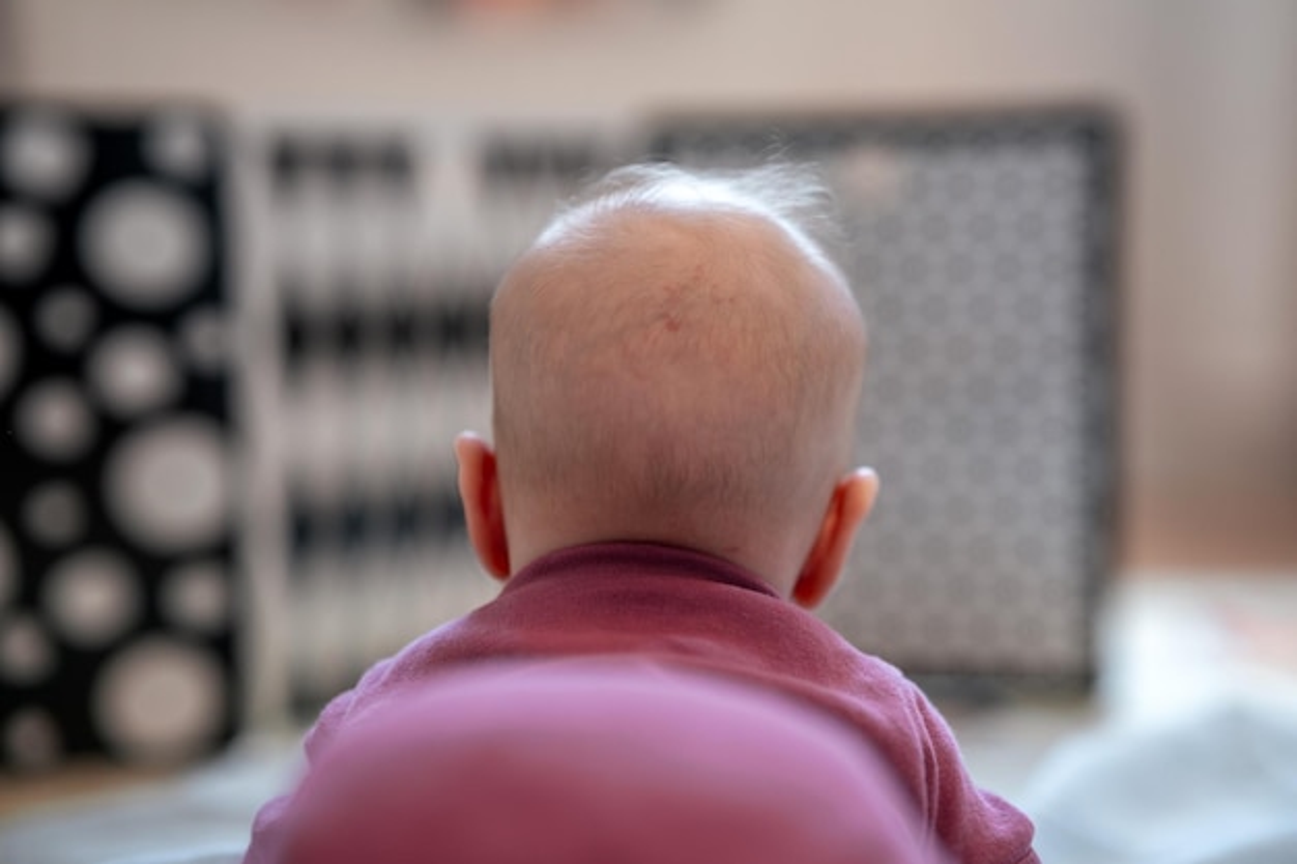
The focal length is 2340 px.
Q1. Along its longest axis, how long is the black and white patterned board seen at (384, 363), in m?
A1. 0.31 m

